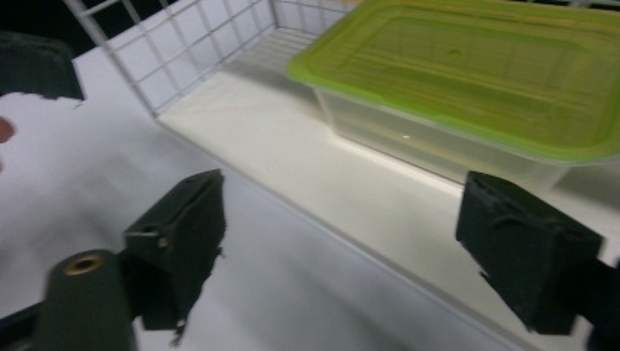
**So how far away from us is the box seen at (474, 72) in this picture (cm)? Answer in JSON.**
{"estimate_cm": 21.2}

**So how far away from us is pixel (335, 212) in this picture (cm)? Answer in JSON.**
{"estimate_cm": 17.2}

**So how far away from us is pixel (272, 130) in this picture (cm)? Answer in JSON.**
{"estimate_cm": 22.1}

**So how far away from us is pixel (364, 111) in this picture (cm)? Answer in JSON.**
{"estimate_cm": 16.9}

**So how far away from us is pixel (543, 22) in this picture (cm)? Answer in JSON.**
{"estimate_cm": 17.8}

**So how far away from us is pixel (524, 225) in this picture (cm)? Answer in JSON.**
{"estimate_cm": 6.5}

